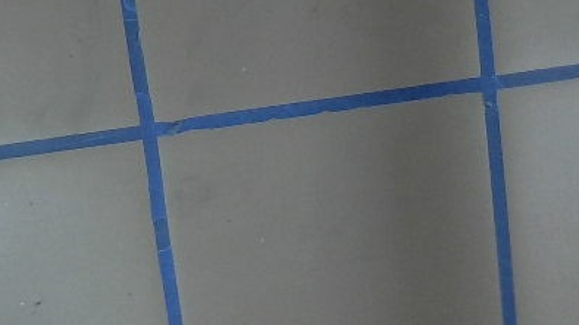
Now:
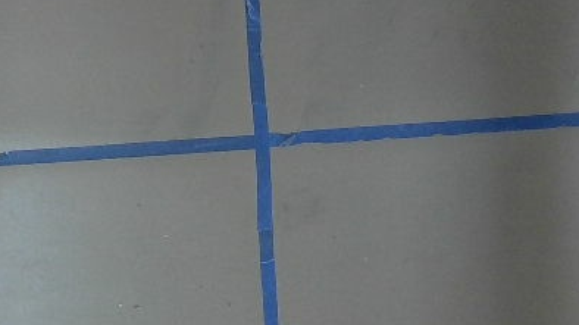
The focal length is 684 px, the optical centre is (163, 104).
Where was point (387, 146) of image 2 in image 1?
[274, 127]
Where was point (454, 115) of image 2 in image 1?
[340, 91]
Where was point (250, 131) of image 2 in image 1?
[135, 122]
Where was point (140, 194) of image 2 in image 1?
[31, 193]
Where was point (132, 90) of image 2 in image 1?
[14, 90]
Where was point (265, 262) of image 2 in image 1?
[162, 251]
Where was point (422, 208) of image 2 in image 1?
[315, 185]
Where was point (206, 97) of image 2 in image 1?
[89, 92]
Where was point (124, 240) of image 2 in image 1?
[19, 240]
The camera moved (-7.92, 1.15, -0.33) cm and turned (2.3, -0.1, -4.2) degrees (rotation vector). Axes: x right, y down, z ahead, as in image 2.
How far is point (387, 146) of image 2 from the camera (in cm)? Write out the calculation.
Same point in image 1: (274, 127)
Lens distortion: small
With the camera's turn undone = (274, 127) rotated by (-2.3, 0.1, 4.2) degrees = (272, 163)
Parallax in x = 272 - 387 = -115 px
Pixels from centre = 272 - 163 = 109 px
Depth = (focal length * move right - pixels from centre * move ahead) / parallax = (684 * (-7.92) - 109 * (-0.33)) / (-115) = (-5417.28 - (-35.97)) / (-115) = -5381.31 / (-115) = 46.8 cm
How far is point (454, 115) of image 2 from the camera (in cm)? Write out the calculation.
Same point in image 1: (340, 91)
Lens distortion: small
With the camera's turn undone = (340, 91) rotated by (-2.3, 0.1, 4.2) degrees = (341, 131)
Parallax in x = 341 - 454 = -113 px
Pixels from centre = 341 - 163 = 178 px
Depth = (focal length * move right - pixels from centre * move ahead) / parallax = (684 * (-7.92) - 178 * (-0.33)) / (-113) = (-5417.28 - (-58.74)) / (-113) = -5358.54 / (-113) = 47.4 cm
